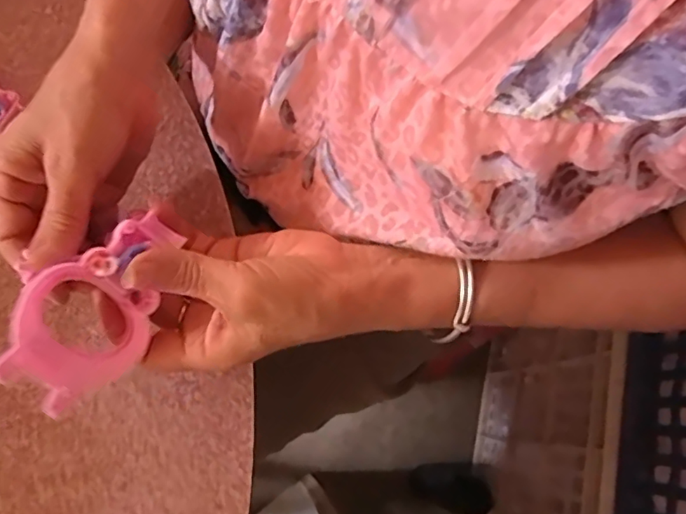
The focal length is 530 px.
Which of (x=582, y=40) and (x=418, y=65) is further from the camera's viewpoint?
(x=418, y=65)

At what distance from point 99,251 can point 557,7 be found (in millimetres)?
205

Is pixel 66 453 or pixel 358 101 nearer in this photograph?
pixel 358 101

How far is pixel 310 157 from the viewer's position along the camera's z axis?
0.307 meters

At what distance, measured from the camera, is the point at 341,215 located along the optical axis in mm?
311

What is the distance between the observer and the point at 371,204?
30.0 centimetres

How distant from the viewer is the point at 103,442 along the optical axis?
0.290 m

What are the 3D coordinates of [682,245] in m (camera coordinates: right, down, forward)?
(0.178, -0.006, 0.317)

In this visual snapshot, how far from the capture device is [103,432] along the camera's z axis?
11.46 inches

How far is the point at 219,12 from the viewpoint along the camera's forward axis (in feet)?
0.866

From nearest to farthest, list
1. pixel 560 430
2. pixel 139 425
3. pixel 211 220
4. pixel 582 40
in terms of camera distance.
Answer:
1. pixel 582 40
2. pixel 139 425
3. pixel 211 220
4. pixel 560 430

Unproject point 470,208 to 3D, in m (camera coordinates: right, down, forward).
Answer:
(0.054, -0.021, 0.246)

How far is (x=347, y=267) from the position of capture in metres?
0.270

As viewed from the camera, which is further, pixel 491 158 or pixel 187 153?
pixel 187 153

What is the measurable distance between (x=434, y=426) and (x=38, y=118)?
98.3cm

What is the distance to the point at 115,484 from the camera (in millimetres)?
285

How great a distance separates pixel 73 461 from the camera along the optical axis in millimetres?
285

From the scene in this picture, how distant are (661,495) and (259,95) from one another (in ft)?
1.906

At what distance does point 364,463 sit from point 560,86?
0.953m

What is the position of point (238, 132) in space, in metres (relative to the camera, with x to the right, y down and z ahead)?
(-0.066, -0.078, 0.330)

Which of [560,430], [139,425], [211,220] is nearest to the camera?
[139,425]

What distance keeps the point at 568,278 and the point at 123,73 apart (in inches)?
10.12

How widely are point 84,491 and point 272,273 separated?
173 millimetres
